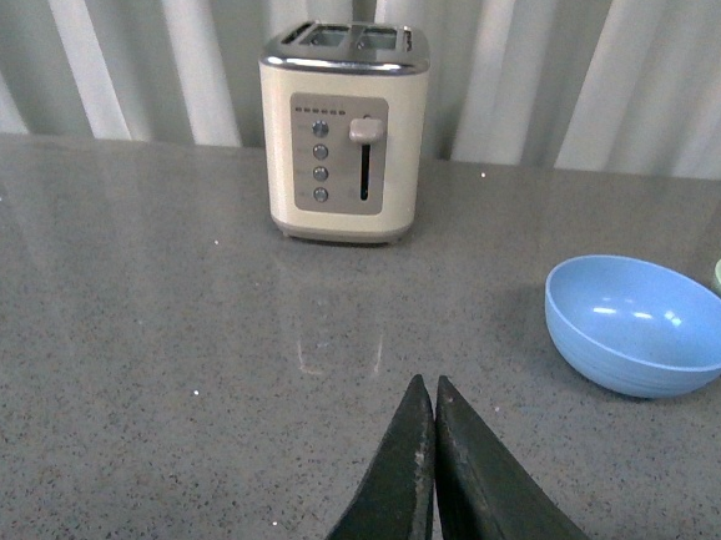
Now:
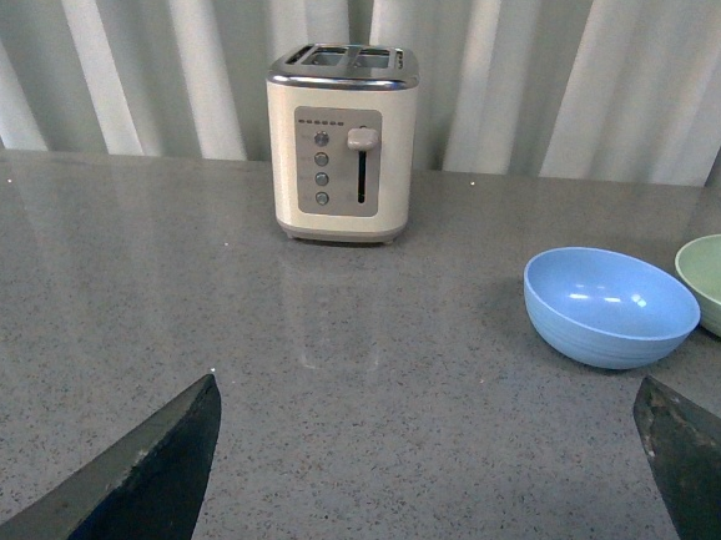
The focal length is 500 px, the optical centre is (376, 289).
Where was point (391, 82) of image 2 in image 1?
[398, 67]
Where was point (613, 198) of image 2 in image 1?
[633, 193]
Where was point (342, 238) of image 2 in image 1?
[342, 238]
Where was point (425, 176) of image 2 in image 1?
[432, 166]
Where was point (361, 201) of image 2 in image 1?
[363, 198]
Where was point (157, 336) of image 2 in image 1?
[136, 350]
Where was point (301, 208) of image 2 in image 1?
[297, 205]
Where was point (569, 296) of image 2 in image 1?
[593, 310]
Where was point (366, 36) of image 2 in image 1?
[371, 13]
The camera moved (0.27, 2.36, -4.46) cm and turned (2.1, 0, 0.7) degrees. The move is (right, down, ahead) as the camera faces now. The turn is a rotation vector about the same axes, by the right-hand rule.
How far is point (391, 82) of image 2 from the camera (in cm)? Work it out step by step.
Match in image 1: (398, 67)
Lens distortion: small
Without the rotation = (398, 67) rotated by (-2.1, 0, -0.7) degrees = (395, 88)
Disparity in y = 88 - 82 = 6 px, too small to triangulate
Estimated depth ≈ 46.6 cm
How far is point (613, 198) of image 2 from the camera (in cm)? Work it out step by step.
Match in image 1: (633, 193)
Lens distortion: small
Without the rotation = (633, 193) rotated by (-2.1, 0, -0.7) degrees = (630, 209)
Disparity in x = 630 - 613 = 17 px
Pixels from centre = 630 - 376 = 254 px
Depth = (focal length * move right - pixels from centre * move ahead) / disparity = (500 * 0.27 - 254 * (-4.46)) / 17 = (135 - (-1132.84)) / 17 = 1267.84 / 17 = 74.6 cm
